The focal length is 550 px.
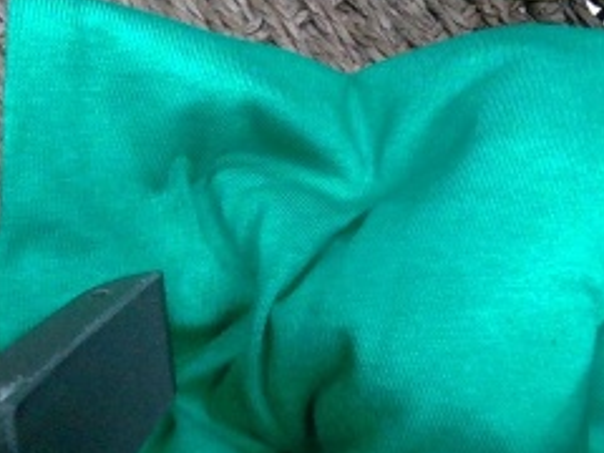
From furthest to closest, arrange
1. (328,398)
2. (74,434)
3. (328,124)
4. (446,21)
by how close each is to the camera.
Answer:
1. (446,21)
2. (328,124)
3. (328,398)
4. (74,434)

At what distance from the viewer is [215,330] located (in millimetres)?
95

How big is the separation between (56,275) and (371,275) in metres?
0.048

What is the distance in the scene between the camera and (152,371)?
0.084 m

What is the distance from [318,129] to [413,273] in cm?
4.0

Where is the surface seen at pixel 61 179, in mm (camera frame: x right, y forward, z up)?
(-38, 96, 7)

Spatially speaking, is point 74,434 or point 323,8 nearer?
point 74,434

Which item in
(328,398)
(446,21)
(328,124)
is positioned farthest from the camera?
(446,21)

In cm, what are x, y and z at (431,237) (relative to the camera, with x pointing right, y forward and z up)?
(2.1, 8.6, -0.2)

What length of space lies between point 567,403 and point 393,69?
2.94 inches

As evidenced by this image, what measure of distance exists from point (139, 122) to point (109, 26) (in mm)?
15

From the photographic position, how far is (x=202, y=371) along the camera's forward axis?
0.316 ft

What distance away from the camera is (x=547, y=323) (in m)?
0.081

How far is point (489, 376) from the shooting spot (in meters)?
0.078

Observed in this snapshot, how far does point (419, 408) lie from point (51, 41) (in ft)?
0.256

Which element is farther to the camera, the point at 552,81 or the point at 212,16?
the point at 212,16

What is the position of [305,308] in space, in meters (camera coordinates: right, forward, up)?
(0.001, 0.089, -0.013)

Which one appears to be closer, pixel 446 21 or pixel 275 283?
pixel 275 283

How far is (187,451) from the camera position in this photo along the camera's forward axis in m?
0.101

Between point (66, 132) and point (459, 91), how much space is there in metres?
0.070

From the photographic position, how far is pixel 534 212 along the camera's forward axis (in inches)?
3.38

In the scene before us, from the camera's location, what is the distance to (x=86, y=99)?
9.4 cm

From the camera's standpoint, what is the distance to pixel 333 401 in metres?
0.087
